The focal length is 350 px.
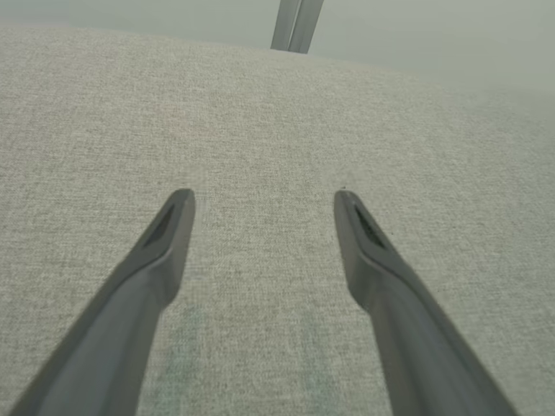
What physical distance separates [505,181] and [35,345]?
0.287m

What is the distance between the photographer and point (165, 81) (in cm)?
24.5

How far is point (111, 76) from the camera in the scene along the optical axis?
0.236m

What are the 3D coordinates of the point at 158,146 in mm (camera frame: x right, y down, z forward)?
(-69, -36, 196)

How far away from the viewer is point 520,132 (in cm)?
31.7

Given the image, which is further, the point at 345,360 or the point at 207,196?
the point at 207,196

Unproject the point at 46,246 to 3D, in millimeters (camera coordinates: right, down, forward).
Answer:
(-97, 17, 142)

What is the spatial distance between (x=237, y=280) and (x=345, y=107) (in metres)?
0.179

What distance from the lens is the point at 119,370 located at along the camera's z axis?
0.203 ft

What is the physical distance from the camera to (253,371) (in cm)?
13.3

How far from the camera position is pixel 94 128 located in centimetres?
19.4

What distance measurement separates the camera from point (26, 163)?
0.546 ft

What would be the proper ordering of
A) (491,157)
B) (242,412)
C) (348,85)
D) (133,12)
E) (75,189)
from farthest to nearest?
(133,12)
(348,85)
(491,157)
(75,189)
(242,412)

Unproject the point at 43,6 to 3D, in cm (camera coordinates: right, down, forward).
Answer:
(-38.0, -32.9, 51.4)

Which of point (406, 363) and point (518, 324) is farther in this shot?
point (518, 324)

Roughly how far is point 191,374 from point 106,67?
0.222m

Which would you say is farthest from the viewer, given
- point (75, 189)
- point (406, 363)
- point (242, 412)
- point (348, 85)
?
point (348, 85)

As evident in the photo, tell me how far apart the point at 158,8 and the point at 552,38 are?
2.570 ft

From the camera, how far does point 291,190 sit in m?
0.197

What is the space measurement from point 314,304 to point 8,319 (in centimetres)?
11.8

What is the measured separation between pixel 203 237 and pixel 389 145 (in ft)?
0.507

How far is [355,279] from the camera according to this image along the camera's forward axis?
3.40 inches
